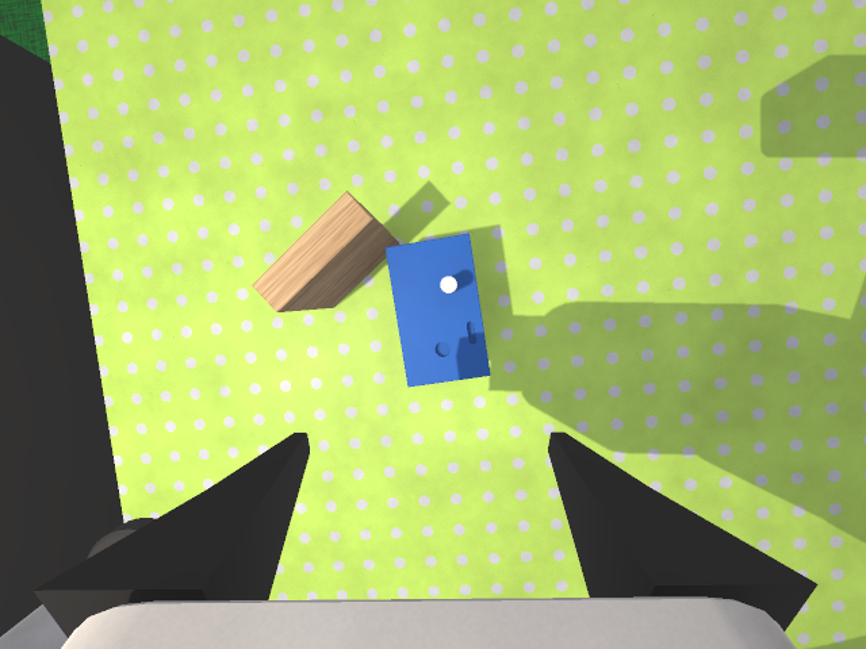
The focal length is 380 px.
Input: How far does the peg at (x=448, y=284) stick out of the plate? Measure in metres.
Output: 0.022
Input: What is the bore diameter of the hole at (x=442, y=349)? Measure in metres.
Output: 0.010
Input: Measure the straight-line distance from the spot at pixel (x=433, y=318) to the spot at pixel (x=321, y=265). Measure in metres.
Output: 0.080
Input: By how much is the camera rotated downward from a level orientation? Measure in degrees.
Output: 84
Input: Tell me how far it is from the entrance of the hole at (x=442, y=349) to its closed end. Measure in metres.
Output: 0.004
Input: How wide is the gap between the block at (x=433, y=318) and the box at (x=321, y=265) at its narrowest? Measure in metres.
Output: 0.006
